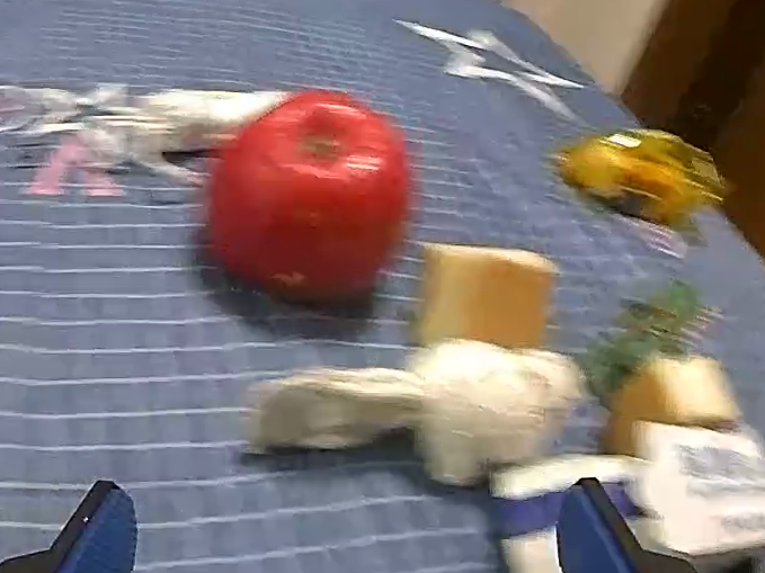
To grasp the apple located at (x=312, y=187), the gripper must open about 0.069 meters.
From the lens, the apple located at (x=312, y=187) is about 0.219 meters away.
